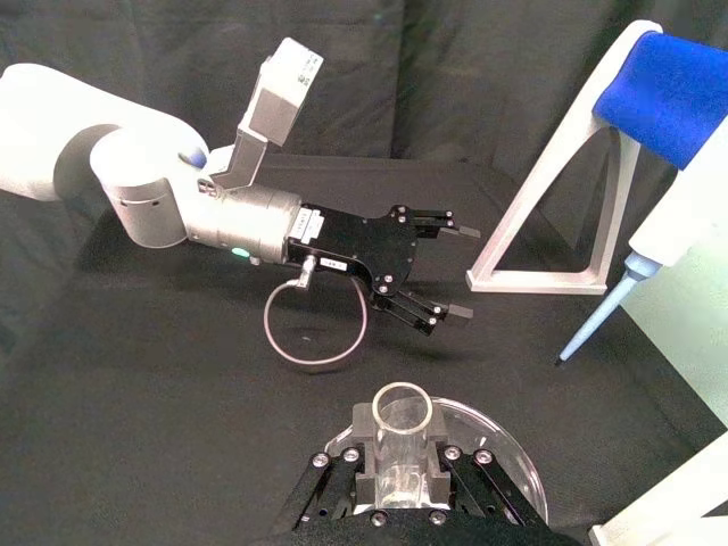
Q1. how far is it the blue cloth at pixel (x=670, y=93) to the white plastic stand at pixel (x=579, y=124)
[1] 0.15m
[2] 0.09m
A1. [2]

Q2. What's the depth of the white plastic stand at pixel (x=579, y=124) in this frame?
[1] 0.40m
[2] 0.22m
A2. [1]

